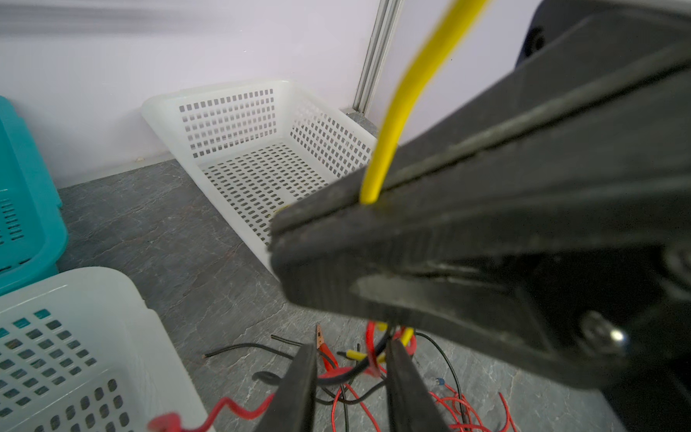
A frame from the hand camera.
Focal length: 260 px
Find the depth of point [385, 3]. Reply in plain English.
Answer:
Along the camera's viewing axis, point [385, 3] is 574 millimetres out.
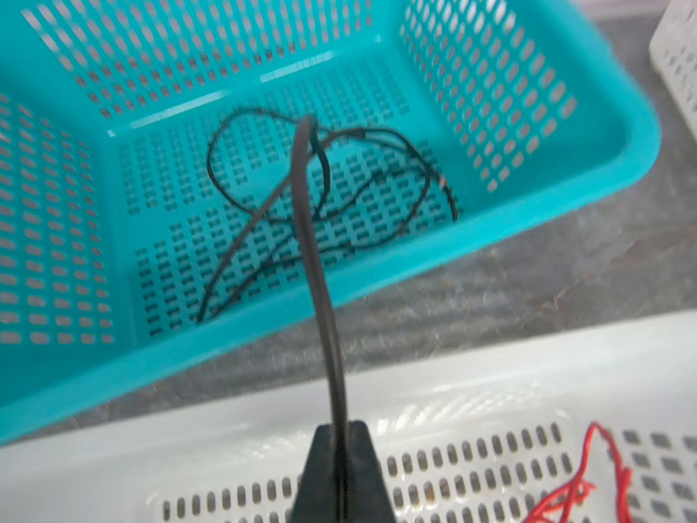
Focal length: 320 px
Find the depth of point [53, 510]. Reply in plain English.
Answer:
Along the camera's viewing axis, point [53, 510] is 144 millimetres out.
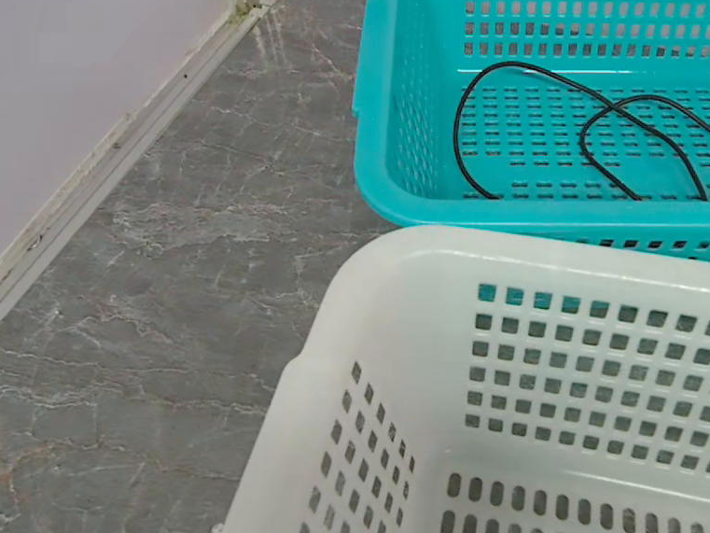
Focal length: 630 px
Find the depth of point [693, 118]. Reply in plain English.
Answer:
Along the camera's viewing axis, point [693, 118] is 390 millimetres out.
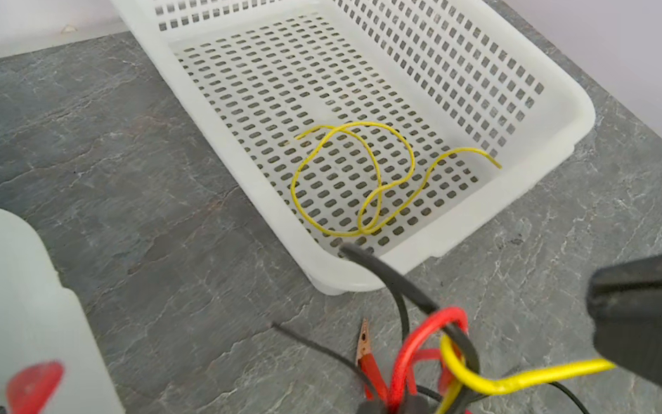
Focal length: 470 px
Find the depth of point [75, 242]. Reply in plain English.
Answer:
Along the camera's viewing axis, point [75, 242] is 339 millimetres out.
